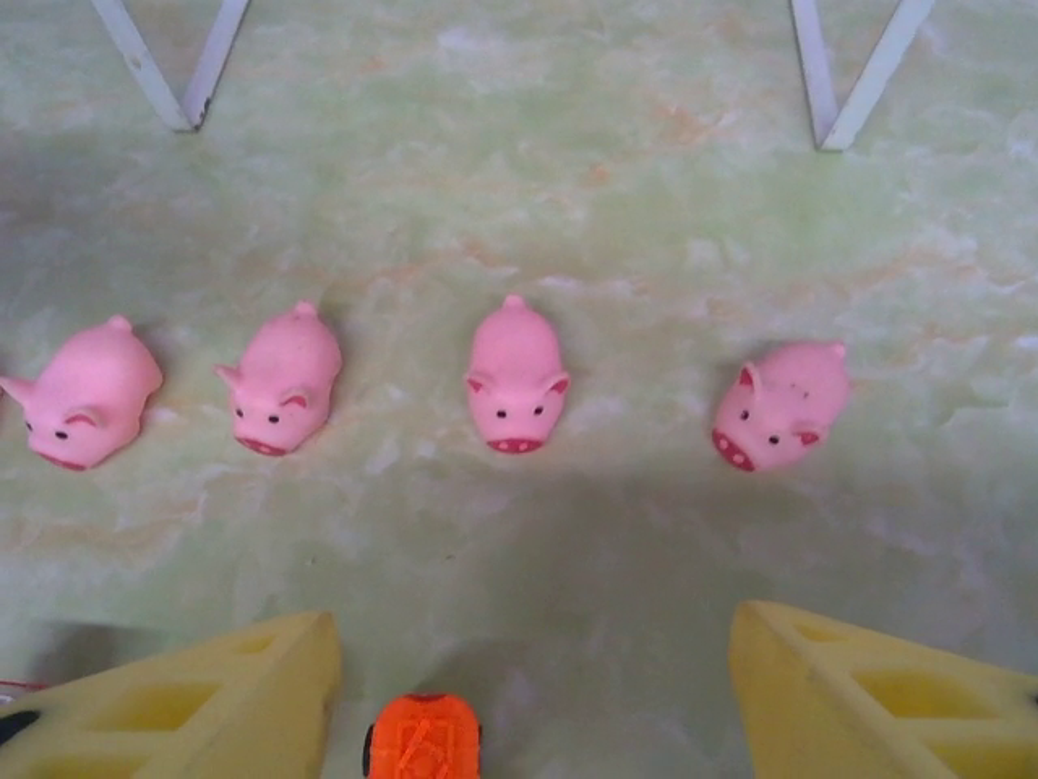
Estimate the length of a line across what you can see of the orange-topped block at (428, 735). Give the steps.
Actual size ≈ 2.6 cm
Edge pixels: (367, 735), (480, 735)
Apparent size = 480 - 367 = 113 px
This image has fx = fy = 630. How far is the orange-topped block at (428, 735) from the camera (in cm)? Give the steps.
Depth = focal length · actual size / apparent size = 630 · 2.6 / 113 = 14.5 cm
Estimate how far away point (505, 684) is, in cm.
18.1
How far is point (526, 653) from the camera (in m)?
0.18
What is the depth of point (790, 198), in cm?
26.1
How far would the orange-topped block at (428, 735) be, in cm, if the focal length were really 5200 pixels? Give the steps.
Depth = focal length · actual size / apparent size = 5200 · 2.6 / 113 = 119.6 cm
